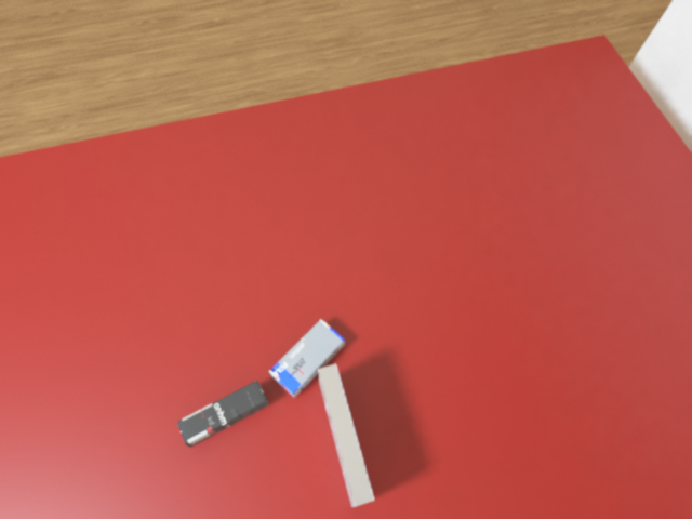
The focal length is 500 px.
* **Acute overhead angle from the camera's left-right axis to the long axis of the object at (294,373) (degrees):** 48
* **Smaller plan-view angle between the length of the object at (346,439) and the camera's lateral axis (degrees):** 74
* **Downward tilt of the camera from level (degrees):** 64
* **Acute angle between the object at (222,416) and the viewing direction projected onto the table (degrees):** 59
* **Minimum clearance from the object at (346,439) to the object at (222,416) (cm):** 4.1
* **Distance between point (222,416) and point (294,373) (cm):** 6.1
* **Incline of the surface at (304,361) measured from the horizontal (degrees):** 0
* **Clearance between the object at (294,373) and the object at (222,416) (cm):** 1.1
